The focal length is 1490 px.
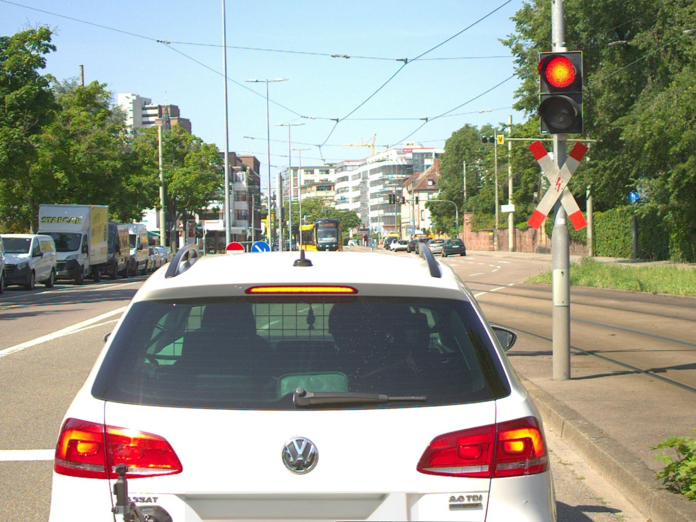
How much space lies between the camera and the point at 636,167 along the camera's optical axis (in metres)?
59.4

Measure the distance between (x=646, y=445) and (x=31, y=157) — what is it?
49.0 meters

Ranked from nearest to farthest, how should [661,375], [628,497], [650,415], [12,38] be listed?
[628,497] < [650,415] < [661,375] < [12,38]

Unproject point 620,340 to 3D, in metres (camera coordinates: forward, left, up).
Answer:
(18.87, -3.44, -1.01)

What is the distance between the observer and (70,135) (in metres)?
64.1

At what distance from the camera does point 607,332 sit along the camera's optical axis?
2053cm

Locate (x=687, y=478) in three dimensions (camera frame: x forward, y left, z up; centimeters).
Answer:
(784, -178, -113)

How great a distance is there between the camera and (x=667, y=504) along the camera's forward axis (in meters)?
7.82

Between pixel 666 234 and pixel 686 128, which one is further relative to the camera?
pixel 666 234

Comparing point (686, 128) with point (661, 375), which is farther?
point (686, 128)

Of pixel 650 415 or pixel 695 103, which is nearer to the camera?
pixel 650 415

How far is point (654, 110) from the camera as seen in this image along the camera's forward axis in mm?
55571

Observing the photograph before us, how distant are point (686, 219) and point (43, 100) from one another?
24230 millimetres

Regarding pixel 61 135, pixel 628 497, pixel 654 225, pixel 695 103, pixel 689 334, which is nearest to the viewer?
pixel 628 497

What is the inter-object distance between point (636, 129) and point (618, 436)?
52093 mm

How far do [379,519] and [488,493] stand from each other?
0.40 m

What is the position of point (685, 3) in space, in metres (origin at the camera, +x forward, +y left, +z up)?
(55.43, -12.54, 9.50)

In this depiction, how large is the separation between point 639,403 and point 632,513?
3.98 m

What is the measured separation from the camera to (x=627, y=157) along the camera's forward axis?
5918cm

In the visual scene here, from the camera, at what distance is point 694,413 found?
11.3m

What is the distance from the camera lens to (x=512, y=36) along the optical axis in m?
63.0

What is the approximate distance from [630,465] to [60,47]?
49.5 meters

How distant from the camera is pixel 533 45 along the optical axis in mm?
62891
